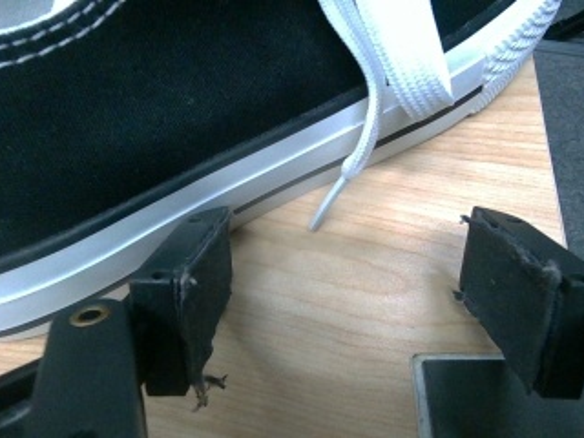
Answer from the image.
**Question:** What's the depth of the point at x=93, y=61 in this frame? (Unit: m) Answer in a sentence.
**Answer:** The distance from the camera to the point at x=93, y=61 is 0.077 m.

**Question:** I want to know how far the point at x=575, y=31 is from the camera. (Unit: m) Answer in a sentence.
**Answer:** Relative to the camera, the point at x=575, y=31 sits at a depth of 1.065 m.

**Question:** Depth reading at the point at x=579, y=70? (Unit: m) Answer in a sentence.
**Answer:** The point at x=579, y=70 has a depth from the camera of 1.036 m.

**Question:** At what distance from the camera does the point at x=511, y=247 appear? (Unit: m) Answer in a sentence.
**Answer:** The distance from the camera to the point at x=511, y=247 is 0.075 m.

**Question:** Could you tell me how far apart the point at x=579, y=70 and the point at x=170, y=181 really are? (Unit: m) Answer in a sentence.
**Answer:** The actual distance between the point at x=579, y=70 and the point at x=170, y=181 is close to 1.302 m.

